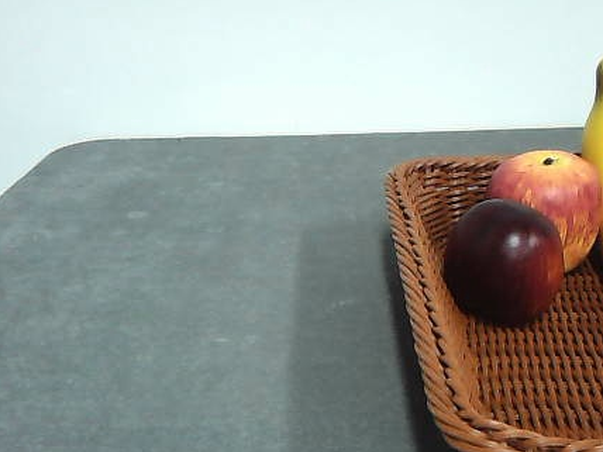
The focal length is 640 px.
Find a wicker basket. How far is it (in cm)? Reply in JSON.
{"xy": [585, 420], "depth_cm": 29.0}
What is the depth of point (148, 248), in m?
0.471
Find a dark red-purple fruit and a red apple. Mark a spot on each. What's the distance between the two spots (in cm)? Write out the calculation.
Dark red-purple fruit: pixel (503, 265), depth ≈ 32.4 cm
Red apple: pixel (557, 182), depth ≈ 36.1 cm
Offset in the image plane ≈ 6.4 cm
Depth offset = 36.1 - 32.4 = 3.7 cm
Total distance = sqrt(offset in the image plane^2 + depth offset^2) = sqrt(6.4^2 + 3.7^2) = 7.4 cm
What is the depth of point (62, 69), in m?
0.657
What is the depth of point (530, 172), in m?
0.368
